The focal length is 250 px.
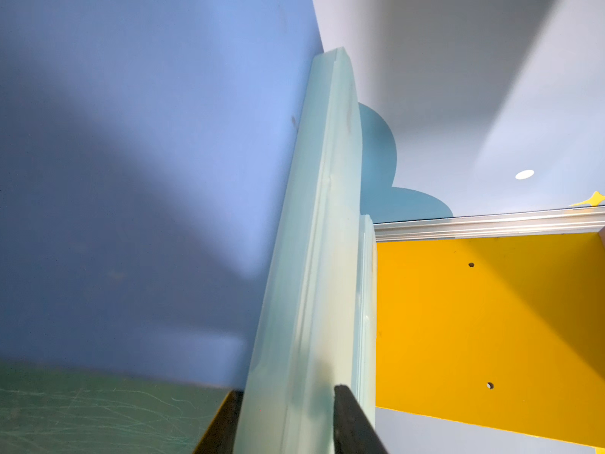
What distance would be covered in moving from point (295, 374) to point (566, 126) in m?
0.492

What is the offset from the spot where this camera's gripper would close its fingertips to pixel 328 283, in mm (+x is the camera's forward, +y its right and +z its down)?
(6, 13, -37)

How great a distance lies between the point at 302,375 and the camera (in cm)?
7.4

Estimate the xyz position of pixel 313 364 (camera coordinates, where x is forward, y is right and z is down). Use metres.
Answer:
(0.081, 0.003, 0.042)

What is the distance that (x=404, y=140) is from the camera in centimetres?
41.4

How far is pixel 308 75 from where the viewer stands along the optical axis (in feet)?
0.433

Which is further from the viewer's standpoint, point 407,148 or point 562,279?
point 407,148

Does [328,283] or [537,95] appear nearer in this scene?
[328,283]

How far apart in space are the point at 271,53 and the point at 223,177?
0.055m

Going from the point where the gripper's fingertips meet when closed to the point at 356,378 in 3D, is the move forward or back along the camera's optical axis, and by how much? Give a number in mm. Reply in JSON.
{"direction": "forward", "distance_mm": 84}

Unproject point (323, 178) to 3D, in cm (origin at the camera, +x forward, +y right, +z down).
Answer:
(10.1, 0.8, -1.7)

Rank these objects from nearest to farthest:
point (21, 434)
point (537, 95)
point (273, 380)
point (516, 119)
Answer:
point (273, 380), point (21, 434), point (537, 95), point (516, 119)

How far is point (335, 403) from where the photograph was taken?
78 mm

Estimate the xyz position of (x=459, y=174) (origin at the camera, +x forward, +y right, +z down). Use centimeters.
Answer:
(47.7, 28.2, -8.5)

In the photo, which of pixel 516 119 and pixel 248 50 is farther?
pixel 516 119

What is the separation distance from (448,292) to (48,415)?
373mm

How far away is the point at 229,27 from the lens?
7.2 centimetres

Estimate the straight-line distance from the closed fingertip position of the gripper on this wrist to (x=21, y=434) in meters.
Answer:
0.159

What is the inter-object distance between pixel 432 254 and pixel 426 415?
176 millimetres

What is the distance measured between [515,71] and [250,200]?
14.77 inches

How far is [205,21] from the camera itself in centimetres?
6.4

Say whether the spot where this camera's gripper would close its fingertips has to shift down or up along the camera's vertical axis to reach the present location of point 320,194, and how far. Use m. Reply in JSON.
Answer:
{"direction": "up", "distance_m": 0.069}

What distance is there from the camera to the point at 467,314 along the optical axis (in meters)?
0.295

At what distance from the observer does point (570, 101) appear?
336 millimetres

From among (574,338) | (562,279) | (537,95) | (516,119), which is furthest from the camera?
(516,119)

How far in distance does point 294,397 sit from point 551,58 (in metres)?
0.406

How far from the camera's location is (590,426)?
223mm
